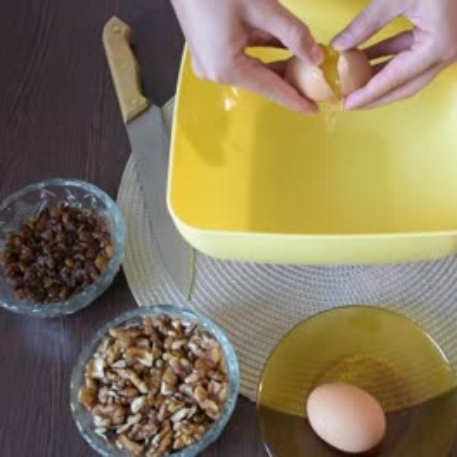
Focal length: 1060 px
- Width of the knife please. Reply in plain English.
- The real width of the knife is roughly 3.1 cm.
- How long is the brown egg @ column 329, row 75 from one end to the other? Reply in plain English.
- The actual length of the brown egg @ column 329, row 75 is close to 6.6 cm.
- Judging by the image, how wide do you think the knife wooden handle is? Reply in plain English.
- The knife wooden handle is roughly 2.7 cm across.
